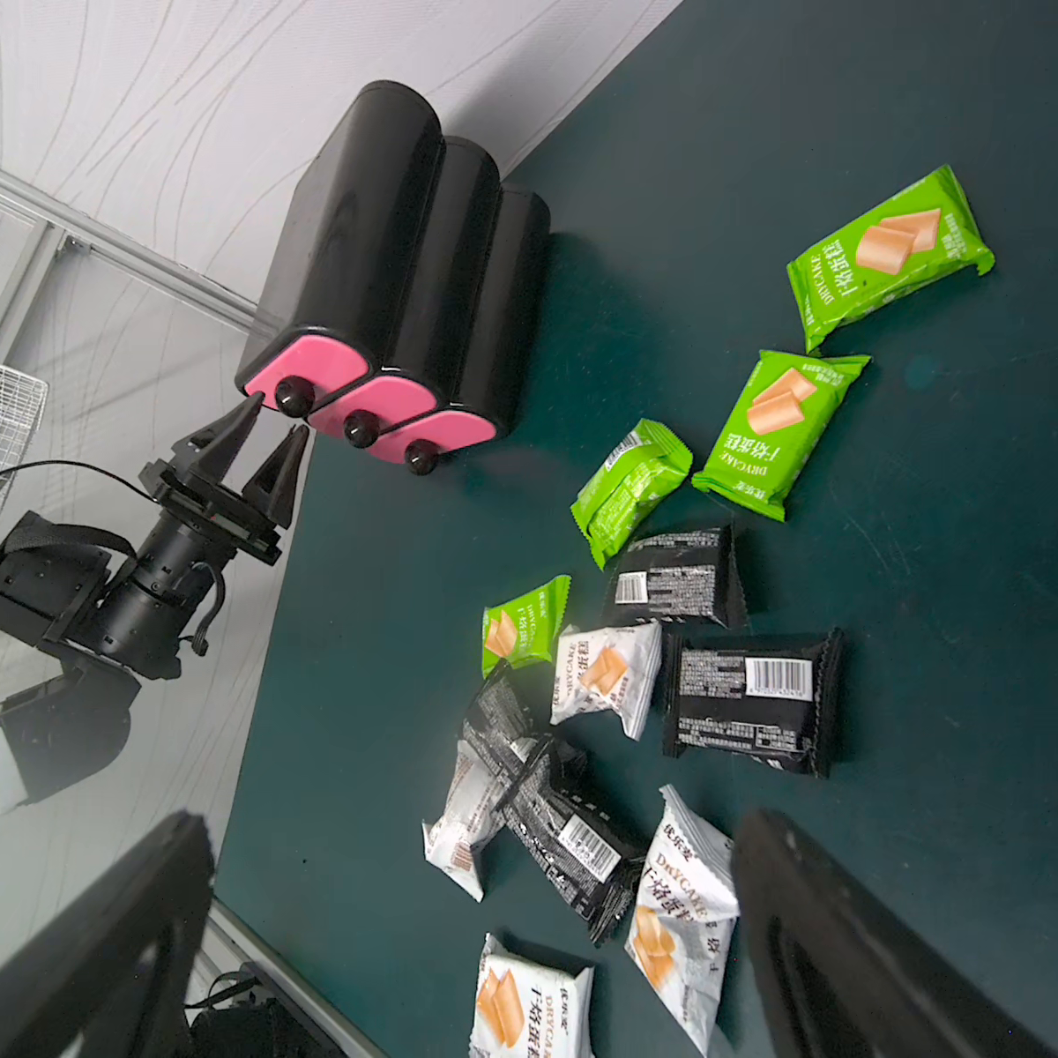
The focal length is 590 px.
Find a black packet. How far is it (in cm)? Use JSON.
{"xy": [750, 696], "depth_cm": 25.7}
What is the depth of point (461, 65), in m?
0.586
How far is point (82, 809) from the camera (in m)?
0.732
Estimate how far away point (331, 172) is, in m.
0.442
